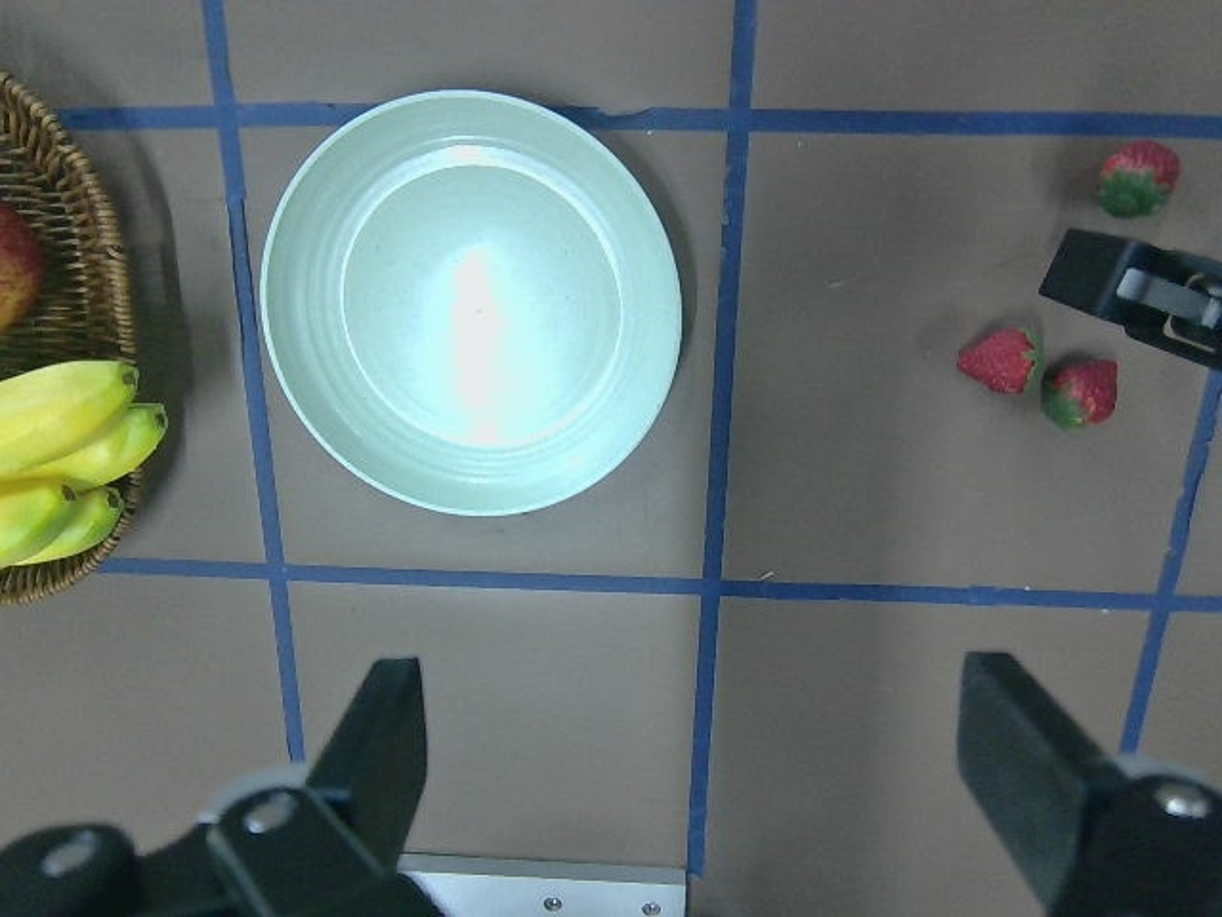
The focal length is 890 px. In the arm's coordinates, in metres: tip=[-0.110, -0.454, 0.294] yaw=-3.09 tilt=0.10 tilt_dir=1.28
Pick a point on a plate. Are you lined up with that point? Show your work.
Plate: pixel (468, 285)
Where the gripper would land: (682, 354)
Error right in the image ≈ -0.102 m
Error up in the image ≈ 0.036 m
Image right, in the arm's axes = (cos(yaw), sin(yaw)) = (cos(-3.09), sin(-3.09)) = (-0.999, -0.052)
Image up, in the arm's axes = (-sin(yaw), cos(yaw)) = (0.052, -0.999)
Move = error right × image right + error up × image up = -0.102 × (-0.999, -0.052) + 0.036 × (0.052, -0.999) = (0.104, -0.031) m
Target = tip + move = (-0.110, -0.454) + (0.104, -0.031) = (-0.006, -0.485) m
Length of the move = √(0.104² + (-0.031)²) = 0.109 m
Lined up (within 0.02 m)? 0.109 ≥ 0.02, so no
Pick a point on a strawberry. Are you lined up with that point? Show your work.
Strawberry: pixel (1138, 172)
Where the gripper would land: (682, 354)
Error right in the image ≈ 0.195 m
Error up in the image ≈ 0.081 m
Image right, in the arm's axes = (cos(yaw), sin(yaw)) = (cos(-3.09), sin(-3.09)) = (-0.999, -0.052)
Image up, in the arm's axes = (-sin(yaw), cos(yaw)) = (0.052, -0.999)
Move = error right × image right + error up × image up = 0.195 × (-0.999, -0.052) + 0.081 × (0.052, -0.999) = (-0.191, -0.091) m
Target = tip + move = (-0.110, -0.454) + (-0.191, -0.091) = (-0.301, -0.545) m
Length of the move = √((-0.191)² + (-0.091)²) = 0.212 m
Lined up (within 0.02 m)? 0.212 ≥ 0.02, so no
